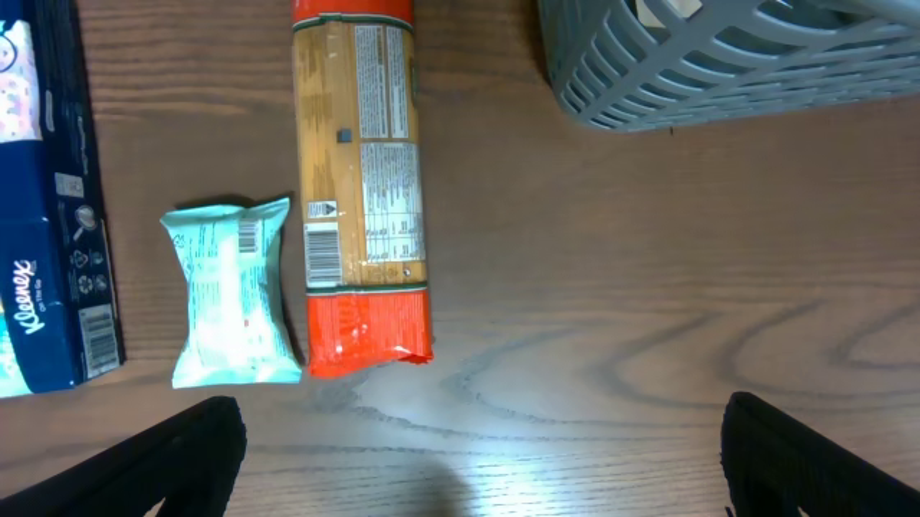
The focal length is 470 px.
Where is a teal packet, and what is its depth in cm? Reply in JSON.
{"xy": [235, 293], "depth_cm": 30.7}
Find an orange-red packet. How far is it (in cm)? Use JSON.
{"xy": [360, 187], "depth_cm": 31.0}
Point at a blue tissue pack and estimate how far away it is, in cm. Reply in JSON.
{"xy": [42, 216], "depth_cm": 28.0}
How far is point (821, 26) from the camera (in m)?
0.13
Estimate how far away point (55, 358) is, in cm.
28.4
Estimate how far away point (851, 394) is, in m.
0.37
